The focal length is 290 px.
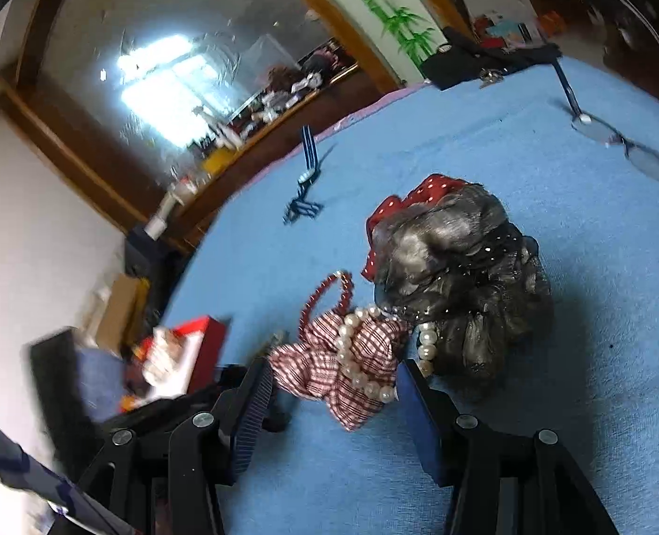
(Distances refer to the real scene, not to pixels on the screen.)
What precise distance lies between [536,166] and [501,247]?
0.129 meters

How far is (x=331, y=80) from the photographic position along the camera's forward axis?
0.643 m

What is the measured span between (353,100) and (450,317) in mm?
722

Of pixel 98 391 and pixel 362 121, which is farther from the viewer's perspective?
pixel 98 391

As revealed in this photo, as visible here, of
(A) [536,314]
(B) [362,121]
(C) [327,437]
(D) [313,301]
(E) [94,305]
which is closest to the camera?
(A) [536,314]

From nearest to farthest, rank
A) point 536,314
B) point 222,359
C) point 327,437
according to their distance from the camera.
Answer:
point 536,314 < point 327,437 < point 222,359

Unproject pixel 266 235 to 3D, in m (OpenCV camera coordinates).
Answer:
(-0.098, -0.050, 0.440)

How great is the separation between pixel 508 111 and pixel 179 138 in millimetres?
1221

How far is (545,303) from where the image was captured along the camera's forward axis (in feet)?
0.381

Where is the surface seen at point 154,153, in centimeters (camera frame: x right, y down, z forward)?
(-83.9, -56.7, 112.6)

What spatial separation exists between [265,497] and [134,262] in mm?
1528

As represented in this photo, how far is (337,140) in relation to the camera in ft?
1.743

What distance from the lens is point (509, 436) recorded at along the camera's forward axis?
6.3 centimetres

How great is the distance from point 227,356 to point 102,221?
1.756 meters

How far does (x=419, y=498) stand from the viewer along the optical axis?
10.6 centimetres

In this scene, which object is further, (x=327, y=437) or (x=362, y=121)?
(x=362, y=121)

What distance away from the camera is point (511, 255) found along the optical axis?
0.414 feet

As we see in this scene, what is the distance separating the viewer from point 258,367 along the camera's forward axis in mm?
102

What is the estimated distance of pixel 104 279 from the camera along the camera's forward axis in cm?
137.2

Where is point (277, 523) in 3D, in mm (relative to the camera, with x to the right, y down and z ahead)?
(-36, 172, 135)

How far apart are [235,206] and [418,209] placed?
650mm

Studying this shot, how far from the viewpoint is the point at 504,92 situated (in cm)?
29.0
